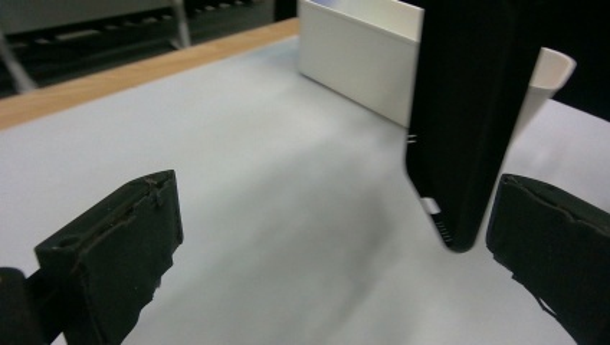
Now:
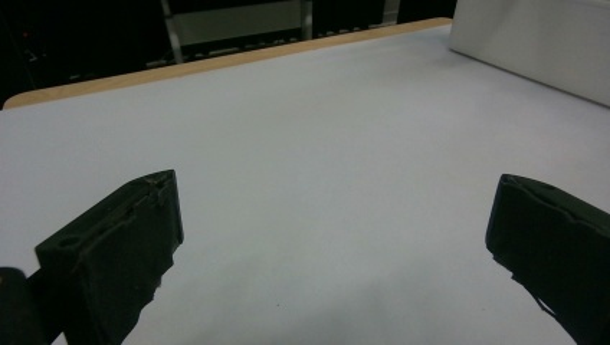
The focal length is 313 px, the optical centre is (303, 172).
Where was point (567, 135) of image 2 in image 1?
[405, 199]
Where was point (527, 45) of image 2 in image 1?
[369, 79]
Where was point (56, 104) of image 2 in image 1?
out of view
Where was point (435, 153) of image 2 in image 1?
[257, 263]
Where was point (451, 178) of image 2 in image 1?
[269, 310]
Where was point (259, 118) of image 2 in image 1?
[15, 241]
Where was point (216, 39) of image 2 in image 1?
[61, 24]
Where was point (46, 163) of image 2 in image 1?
out of view
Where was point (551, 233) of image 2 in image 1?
on the gripper
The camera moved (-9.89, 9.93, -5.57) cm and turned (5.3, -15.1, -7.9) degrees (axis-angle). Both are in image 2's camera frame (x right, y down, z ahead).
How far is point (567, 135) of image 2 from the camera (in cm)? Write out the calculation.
Match in image 1: (405, 199)
Lens distortion: small
With the camera's turn undone = (405, 199) rotated by (-5.3, 15.1, 7.9) degrees = (502, 256)
Disparity in y = 256 - 135 = 121 px
Pixels from centre = 256 - 172 = 84 px
Depth = (focal length × move down - pixels from centre × move ahead) / disparity = (313 × 9.93 - 84 × (-5.57)) / 121 = (3108.09 - (-467.88)) / 121 = 3575.97 / 121 = 29.6 cm
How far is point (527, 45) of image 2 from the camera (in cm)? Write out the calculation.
Match in image 1: (369, 79)
Lens distortion: small
With the camera's turn undone = (369, 79) rotated by (-5.3, 15.1, 7.9) degrees = (471, 119)
Disparity in y = 119 - 45 = 74 px
Pixels from centre = 119 - 172 = -53 px
Depth = (focal length × move down - pixels from centre × move ahead) / disparity = (313 × 9.93 - (-53) × (-5.57)) / 74 = (3108.09 - 295.21) / 74 = 2812.88 / 74 = 38.0 cm
